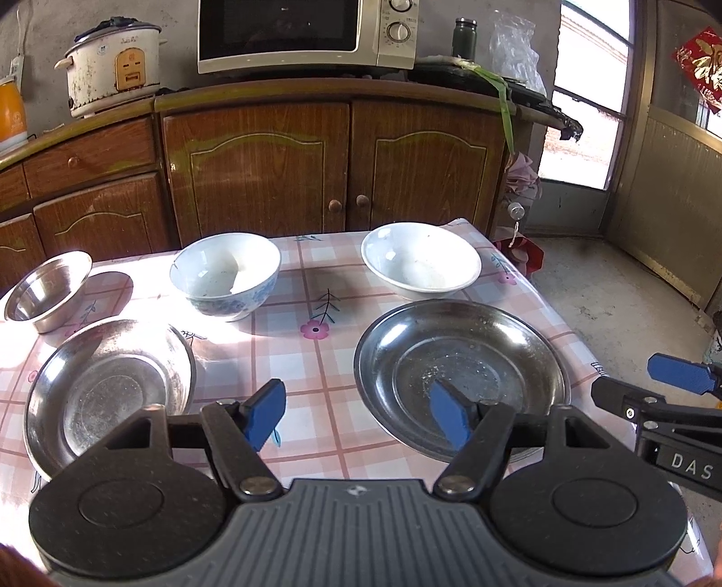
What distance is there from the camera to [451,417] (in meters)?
0.12

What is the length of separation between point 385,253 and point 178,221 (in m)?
0.47

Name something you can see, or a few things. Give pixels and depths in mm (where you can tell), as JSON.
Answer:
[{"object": "blue-patterned bowl", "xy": [226, 276], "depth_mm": 402}, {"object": "checked table", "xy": [316, 361], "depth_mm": 337}, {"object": "white bowl", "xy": [420, 262], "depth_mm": 469}, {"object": "small steel bowl", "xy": [45, 289]}]

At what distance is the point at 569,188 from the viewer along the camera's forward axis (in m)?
1.59

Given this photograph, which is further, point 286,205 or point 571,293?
point 571,293

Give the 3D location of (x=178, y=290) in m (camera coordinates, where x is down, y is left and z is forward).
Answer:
(-0.019, 0.184, 0.307)

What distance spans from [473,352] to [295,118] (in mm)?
522

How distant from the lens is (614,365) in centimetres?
93.5

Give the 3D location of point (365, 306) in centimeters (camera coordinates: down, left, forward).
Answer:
(-0.3, -0.7, 41.1)

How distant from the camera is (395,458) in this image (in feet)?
0.84

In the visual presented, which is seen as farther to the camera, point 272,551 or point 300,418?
point 300,418

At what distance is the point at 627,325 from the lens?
111.7 cm

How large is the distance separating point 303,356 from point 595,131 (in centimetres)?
211.4

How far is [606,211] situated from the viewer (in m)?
1.74

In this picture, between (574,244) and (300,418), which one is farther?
(574,244)

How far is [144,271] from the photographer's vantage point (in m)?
0.44

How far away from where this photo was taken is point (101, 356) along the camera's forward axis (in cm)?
29.7

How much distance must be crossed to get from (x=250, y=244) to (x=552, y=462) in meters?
0.40
